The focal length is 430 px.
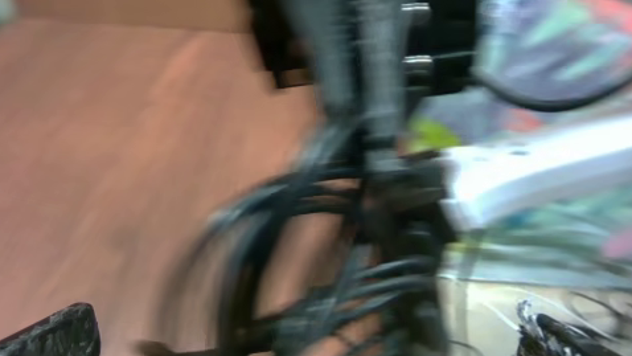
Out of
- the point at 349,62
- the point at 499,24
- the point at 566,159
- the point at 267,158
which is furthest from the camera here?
the point at 499,24

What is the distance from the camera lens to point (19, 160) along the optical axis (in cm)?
59.7

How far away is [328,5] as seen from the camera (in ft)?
0.481

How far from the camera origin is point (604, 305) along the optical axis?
147.7 centimetres

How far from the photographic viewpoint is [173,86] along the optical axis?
74.2 cm

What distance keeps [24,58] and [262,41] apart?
0.786 meters

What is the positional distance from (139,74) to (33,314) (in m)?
0.456

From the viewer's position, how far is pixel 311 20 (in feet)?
0.478

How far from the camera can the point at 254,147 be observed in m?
0.644

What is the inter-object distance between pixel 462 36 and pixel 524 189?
0.211m

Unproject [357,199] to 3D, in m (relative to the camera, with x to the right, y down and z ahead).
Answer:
(0.013, 0.006, 0.131)

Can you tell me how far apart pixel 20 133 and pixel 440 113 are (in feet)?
2.752

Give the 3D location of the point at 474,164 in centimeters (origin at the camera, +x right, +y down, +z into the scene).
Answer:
(13.3, -1.1, 36.2)

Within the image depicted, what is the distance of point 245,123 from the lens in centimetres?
68.3

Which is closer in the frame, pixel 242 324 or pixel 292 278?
pixel 242 324

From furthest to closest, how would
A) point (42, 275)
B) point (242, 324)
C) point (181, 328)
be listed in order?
1. point (42, 275)
2. point (181, 328)
3. point (242, 324)

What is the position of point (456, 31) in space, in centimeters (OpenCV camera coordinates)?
(6.0, -6.2, 18.2)

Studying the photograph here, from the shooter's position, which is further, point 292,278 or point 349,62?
point 292,278

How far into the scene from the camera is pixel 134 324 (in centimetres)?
44.3

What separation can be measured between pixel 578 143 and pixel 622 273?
1445mm

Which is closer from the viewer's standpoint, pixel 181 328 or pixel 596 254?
pixel 181 328

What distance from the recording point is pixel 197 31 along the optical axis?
2.909ft

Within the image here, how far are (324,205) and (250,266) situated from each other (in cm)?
2.8
